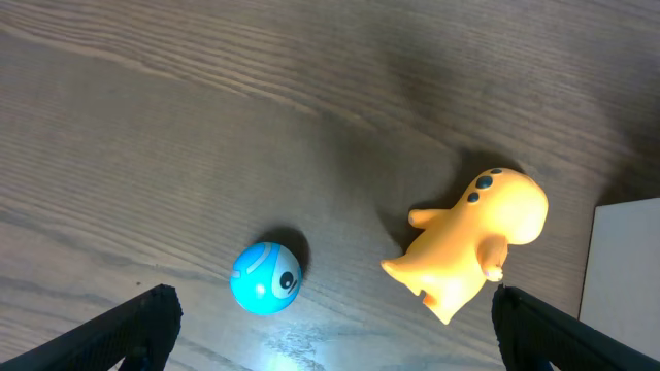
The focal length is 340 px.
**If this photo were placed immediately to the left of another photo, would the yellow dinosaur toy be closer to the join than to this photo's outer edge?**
yes

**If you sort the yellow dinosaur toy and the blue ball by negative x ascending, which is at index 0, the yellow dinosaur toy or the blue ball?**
the yellow dinosaur toy

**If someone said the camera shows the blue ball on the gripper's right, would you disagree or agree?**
disagree

